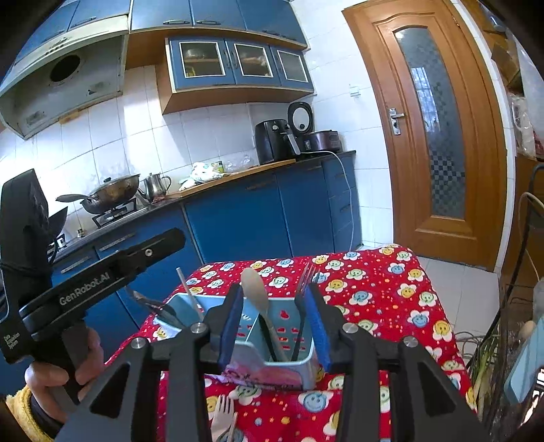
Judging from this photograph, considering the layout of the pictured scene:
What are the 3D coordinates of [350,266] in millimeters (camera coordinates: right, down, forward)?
(165, 64, 421)

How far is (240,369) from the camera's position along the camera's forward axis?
19.8cm

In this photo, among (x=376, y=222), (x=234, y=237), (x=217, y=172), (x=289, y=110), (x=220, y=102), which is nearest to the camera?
(x=217, y=172)

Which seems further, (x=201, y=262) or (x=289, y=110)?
(x=289, y=110)

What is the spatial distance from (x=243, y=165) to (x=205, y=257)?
1.998 ft

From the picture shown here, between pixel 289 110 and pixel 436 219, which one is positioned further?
pixel 289 110

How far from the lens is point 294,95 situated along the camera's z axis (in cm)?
133.7

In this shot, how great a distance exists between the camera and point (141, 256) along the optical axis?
4.66 inches

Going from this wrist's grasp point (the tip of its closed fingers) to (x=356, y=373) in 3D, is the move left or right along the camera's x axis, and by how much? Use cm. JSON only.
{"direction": "right", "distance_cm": 2.6}

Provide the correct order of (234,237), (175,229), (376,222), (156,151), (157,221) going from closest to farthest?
(175,229)
(157,221)
(234,237)
(156,151)
(376,222)

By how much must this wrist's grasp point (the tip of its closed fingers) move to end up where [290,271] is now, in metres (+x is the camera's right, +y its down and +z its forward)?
(0.038, 0.043, 0.332)

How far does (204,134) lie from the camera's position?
120.1 cm

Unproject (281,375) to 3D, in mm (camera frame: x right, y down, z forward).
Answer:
(9, 149, 189)

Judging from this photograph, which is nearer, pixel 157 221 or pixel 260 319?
pixel 260 319

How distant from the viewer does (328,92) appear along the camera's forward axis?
1.28m

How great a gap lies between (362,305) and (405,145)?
1.23 meters

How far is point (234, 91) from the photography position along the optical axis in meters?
1.02

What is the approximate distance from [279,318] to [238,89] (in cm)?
126.4

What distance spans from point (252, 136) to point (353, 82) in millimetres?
861

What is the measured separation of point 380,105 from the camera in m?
1.04

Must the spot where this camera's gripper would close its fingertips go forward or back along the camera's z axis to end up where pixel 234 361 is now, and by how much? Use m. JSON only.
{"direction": "forward", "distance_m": 0.064}

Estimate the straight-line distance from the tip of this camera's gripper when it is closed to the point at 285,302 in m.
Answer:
0.10

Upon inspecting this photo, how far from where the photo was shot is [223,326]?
81mm

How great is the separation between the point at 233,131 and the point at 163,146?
505 mm

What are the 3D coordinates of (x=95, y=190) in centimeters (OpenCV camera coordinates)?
(-71.1, -18.4, 59.7)

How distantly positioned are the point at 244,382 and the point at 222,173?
0.74m

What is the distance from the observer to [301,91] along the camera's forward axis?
129.2 cm
